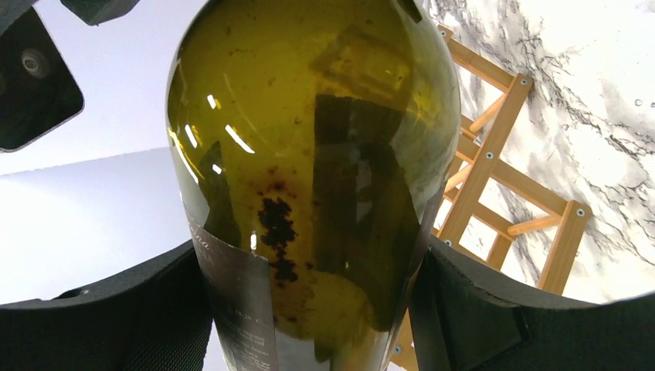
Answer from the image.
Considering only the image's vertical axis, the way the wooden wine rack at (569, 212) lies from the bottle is down.
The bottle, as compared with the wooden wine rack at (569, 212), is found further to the left in the image.
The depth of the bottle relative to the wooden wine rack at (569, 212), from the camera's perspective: closer.
